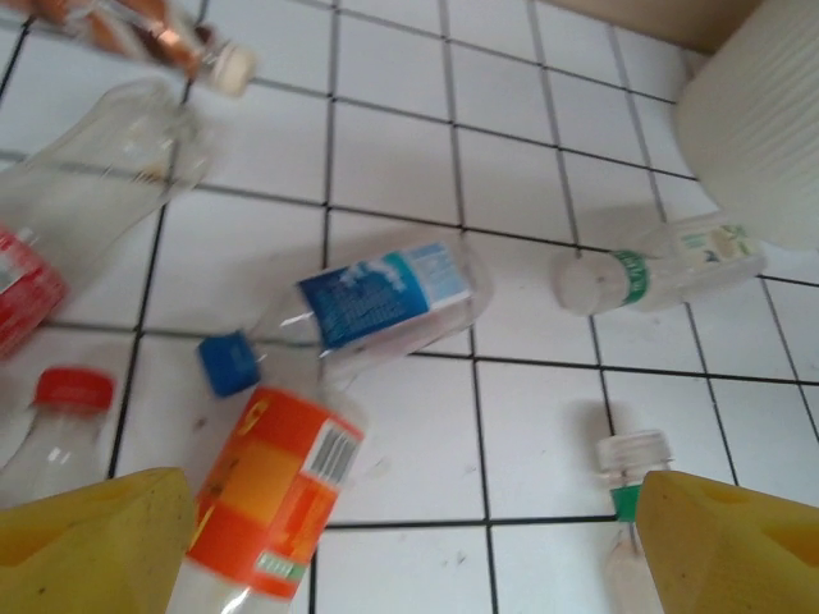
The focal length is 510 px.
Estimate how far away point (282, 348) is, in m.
0.25
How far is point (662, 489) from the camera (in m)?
0.09
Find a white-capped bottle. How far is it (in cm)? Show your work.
Pixel: (666, 262)
Endpoints: (646, 233), (668, 307)
Span in the image = √((668 - 646)² + (307 - 233)²) = 77 px
Real span ≈ 5.8 cm
Depth = focal length · real span / span in the image = 510 · 5.8 / 77 = 38.4 cm
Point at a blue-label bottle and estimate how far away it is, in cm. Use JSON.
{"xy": [371, 297], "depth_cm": 26.1}
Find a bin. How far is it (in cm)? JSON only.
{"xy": [768, 115], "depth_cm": 41.4}
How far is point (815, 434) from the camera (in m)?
0.40
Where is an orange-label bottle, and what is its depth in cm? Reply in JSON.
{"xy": [275, 493], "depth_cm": 20.8}
